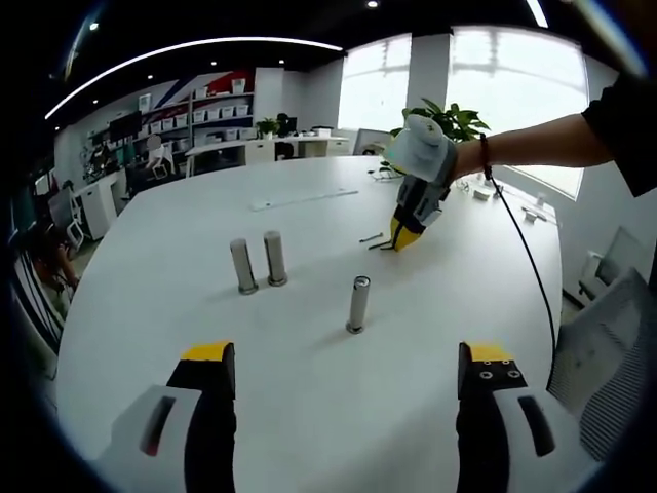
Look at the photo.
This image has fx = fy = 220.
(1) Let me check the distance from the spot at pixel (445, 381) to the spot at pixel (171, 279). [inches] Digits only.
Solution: 14.0
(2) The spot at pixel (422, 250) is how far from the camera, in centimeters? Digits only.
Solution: 35.2
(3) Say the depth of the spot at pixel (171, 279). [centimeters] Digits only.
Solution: 23.7
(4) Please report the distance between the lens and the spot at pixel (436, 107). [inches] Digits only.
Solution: 25.9
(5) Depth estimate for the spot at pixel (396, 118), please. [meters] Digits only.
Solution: 2.847
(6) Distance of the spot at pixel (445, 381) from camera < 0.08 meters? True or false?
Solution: False.
